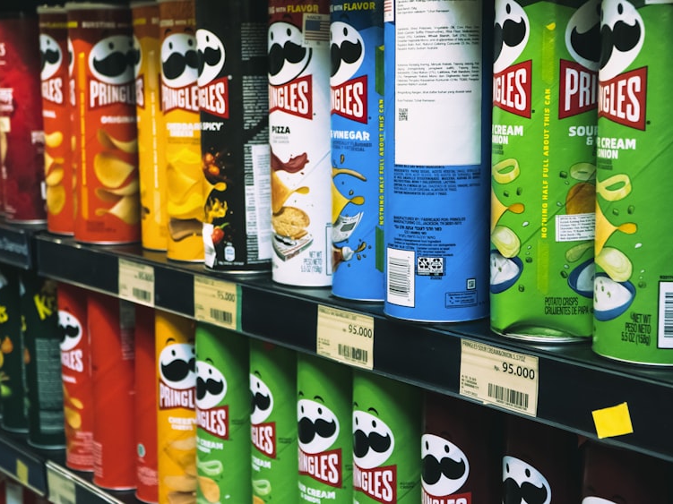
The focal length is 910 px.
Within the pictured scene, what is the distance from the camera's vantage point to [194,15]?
1.27 metres

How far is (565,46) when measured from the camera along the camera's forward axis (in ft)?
2.74

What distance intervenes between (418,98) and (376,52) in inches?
5.3

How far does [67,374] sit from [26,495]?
472 mm

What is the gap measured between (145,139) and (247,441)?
507 millimetres

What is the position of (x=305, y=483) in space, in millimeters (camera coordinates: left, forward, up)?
(41, 1171, -300)

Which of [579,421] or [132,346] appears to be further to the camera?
[132,346]

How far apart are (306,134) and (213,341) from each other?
0.35m

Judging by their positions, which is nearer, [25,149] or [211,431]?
[211,431]

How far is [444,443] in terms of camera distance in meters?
1.00

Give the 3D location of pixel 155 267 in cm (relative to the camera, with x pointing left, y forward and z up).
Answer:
(27, 136, -2)

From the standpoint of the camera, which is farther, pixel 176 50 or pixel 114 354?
pixel 114 354

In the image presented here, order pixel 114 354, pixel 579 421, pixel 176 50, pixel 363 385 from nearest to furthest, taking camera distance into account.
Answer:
pixel 579 421, pixel 363 385, pixel 176 50, pixel 114 354

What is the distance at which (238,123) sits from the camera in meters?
1.22

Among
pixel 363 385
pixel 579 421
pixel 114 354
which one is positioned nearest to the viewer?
pixel 579 421

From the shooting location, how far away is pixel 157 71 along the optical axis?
1.41 m

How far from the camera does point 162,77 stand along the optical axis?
1350 millimetres

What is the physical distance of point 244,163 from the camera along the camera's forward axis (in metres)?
1.23

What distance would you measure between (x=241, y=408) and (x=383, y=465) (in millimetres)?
308

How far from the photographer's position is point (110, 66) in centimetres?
149

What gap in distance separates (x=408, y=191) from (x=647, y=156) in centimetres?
25

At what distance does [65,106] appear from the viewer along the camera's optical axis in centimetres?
161

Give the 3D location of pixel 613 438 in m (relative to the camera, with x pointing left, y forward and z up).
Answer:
(-0.24, 0.78, -0.16)
